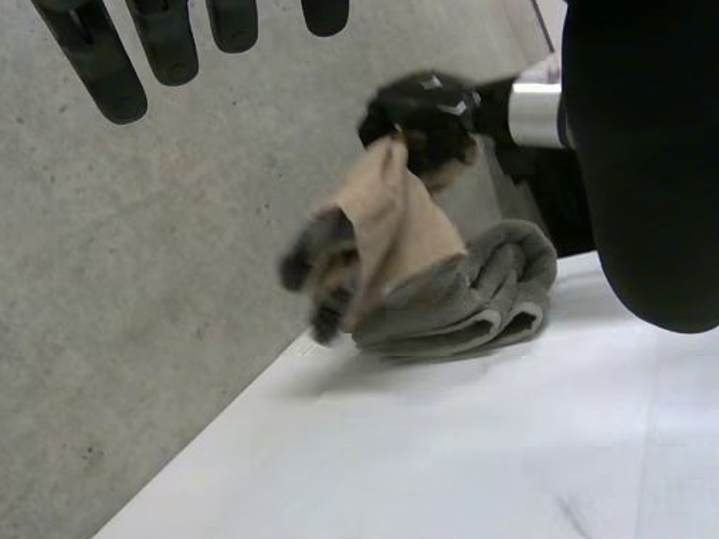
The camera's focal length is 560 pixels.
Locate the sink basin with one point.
Not in this picture.
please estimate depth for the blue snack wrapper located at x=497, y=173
Not in frame.
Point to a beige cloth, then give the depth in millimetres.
x=386, y=234, 527 mm
